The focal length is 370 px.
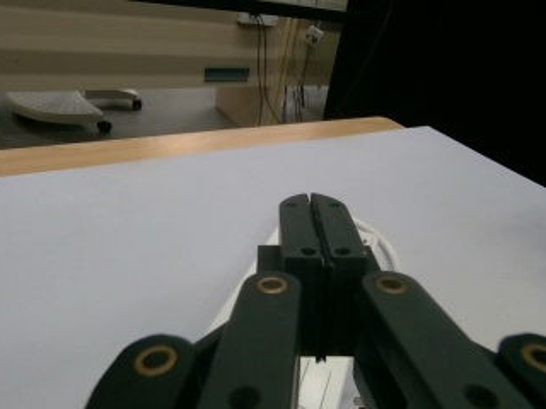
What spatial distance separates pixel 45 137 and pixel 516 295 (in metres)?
1.688

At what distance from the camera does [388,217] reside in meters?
0.407

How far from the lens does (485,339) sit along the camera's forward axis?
11.22 inches

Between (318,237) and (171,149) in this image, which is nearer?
(318,237)

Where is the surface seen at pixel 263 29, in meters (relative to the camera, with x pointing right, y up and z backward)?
(-0.037, 0.687, -1.451)

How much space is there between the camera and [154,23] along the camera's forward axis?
125.3 centimetres

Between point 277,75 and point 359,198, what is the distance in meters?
1.291

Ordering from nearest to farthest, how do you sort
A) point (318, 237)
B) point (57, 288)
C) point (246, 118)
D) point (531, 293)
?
point (318, 237)
point (57, 288)
point (531, 293)
point (246, 118)

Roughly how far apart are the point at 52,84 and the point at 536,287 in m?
1.384

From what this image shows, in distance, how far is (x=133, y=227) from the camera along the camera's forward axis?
1.050 ft

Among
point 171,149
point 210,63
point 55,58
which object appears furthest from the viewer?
point 210,63

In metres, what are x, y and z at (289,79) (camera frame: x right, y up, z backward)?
(0.072, 0.552, -1.630)

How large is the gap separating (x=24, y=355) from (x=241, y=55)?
1.430m

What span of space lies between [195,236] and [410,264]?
199mm

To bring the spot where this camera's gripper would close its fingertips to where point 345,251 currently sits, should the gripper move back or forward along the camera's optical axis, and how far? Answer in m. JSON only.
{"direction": "back", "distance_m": 0.032}

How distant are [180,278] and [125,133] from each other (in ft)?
5.039

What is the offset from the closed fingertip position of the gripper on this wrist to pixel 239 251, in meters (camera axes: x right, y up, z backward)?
(-0.038, -0.033, -0.206)

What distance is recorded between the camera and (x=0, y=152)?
41.0cm

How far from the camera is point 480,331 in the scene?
29.2 centimetres

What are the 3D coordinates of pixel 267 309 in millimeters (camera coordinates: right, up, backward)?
(-1, -19, -65)

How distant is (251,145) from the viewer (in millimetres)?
523

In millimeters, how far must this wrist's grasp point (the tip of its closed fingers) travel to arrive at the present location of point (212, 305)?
175

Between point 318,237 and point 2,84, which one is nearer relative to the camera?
point 318,237

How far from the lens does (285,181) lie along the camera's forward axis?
1.406 ft

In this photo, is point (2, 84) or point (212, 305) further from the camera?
point (2, 84)

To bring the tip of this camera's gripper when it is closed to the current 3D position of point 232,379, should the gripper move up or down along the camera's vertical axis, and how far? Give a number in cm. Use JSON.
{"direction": "down", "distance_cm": 1.7}

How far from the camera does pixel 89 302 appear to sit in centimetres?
25.0
